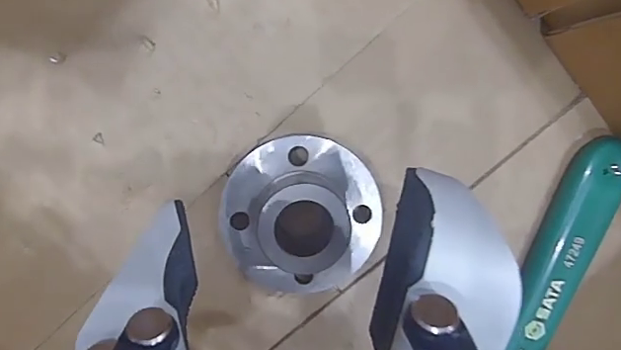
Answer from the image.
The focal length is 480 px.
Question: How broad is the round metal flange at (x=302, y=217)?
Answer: 5.5 centimetres

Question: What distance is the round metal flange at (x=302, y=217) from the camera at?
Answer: 16.2 centimetres

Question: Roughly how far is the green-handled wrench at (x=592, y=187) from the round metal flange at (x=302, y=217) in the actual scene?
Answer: 10.1 centimetres

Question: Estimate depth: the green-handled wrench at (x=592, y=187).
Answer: 16.0 centimetres

